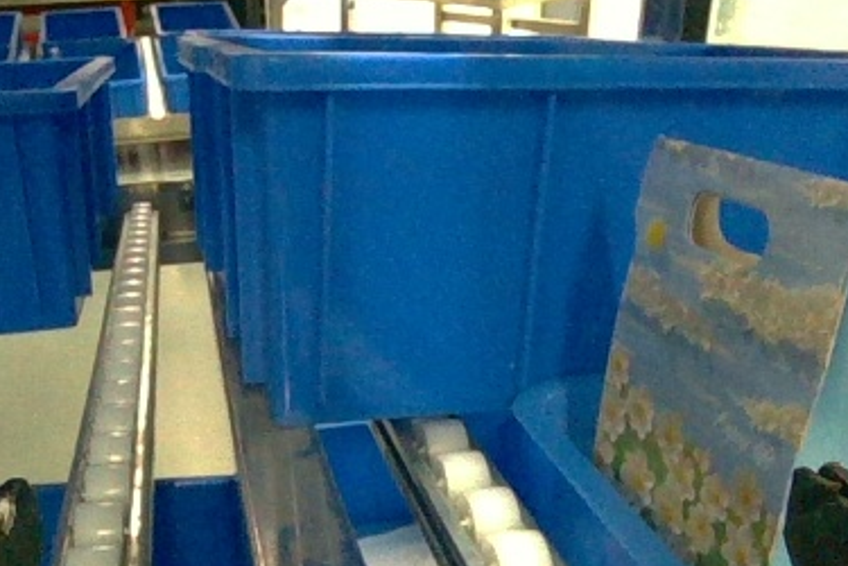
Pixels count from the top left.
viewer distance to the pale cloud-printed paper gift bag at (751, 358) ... 29 centimeters
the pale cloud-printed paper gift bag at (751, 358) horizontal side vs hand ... right
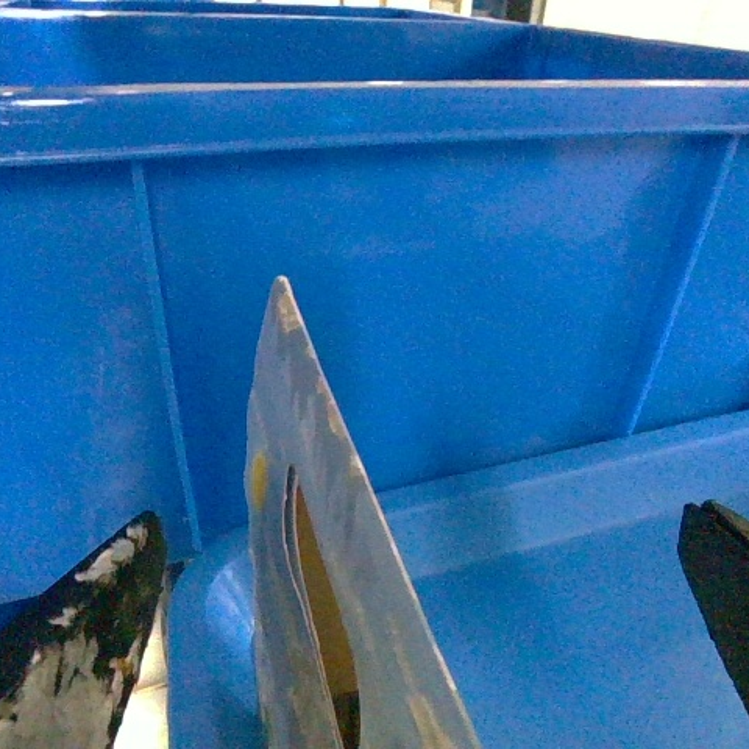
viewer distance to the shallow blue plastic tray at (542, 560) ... 26 centimeters
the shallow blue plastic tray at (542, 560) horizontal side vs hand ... right
